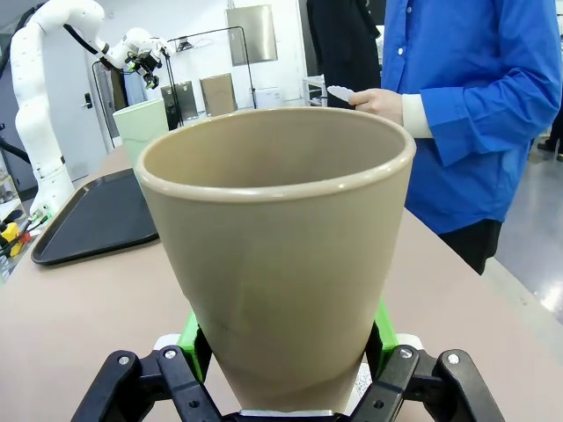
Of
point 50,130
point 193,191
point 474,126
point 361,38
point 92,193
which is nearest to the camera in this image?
point 193,191

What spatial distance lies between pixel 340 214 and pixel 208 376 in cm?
20.4

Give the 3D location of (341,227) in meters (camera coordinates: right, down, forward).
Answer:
(0.012, 0.001, 0.064)

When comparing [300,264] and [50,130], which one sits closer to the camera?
[300,264]

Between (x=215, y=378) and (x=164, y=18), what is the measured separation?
432.4cm

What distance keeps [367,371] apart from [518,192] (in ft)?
8.728

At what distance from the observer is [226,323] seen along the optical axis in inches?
3.27

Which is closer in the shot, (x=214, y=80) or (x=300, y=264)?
(x=300, y=264)

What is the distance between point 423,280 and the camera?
0.904ft

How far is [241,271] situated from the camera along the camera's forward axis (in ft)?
0.225

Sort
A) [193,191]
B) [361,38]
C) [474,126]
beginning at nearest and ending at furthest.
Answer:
1. [193,191]
2. [474,126]
3. [361,38]

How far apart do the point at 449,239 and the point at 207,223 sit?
59.8cm

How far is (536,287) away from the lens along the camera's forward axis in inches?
49.29

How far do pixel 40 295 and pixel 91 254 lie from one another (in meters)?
0.094

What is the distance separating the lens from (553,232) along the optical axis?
5.178 feet

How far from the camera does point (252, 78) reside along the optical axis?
3879mm

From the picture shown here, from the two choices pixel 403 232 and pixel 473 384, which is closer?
pixel 473 384

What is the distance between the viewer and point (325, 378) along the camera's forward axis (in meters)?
0.101

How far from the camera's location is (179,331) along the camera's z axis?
0.844ft

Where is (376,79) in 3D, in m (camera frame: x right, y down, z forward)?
(0.661, -1.019, 2.071)

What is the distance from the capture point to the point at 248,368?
97 millimetres

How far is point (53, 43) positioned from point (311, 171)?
474.8 cm

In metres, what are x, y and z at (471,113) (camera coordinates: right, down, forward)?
(0.279, -0.160, 0.399)
